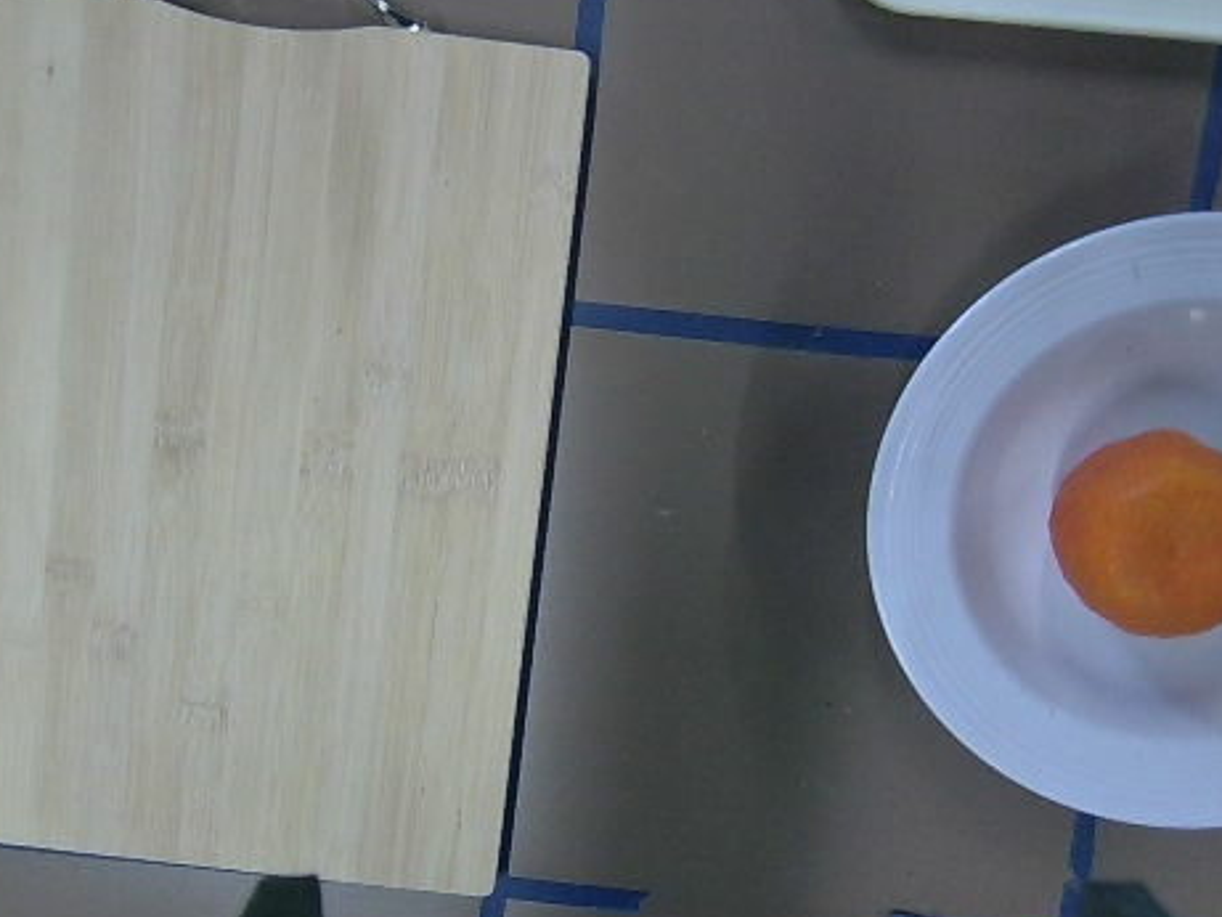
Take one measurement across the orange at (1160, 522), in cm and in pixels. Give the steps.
Actual size ≈ 7.4 cm
Endpoints: (1120, 441), (1213, 626)
Size in pixels = √((1213 − 1120)² + (626 − 441)²) = 207 px
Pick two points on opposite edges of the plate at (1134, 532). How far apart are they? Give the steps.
Actual size ≈ 23.4 cm
Endpoints: (1134, 223), (1134, 822)
Size in pixels = 822 − 223 = 599 px
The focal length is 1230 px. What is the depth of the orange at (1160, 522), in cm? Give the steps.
Depth = focal length × actual size ÷ size in pixels = 1230 × 7.4 ÷ 207 = 44.0 cm
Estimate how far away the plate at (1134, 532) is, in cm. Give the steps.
Depth = focal length × actual size ÷ size in pixels = 1230 × 23.4 ÷ 599 = 48.1 cm
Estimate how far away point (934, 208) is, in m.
0.472
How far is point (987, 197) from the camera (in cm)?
47.2
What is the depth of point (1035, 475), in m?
0.463
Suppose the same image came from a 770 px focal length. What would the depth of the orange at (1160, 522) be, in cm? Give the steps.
Depth = focal length × actual size ÷ size in pixels = 770 × 7.4 ÷ 207 = 27.5 cm
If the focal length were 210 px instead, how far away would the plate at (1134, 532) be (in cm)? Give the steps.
Depth = focal length × actual size ÷ size in pixels = 210 × 23.4 ÷ 599 = 8.2 cm
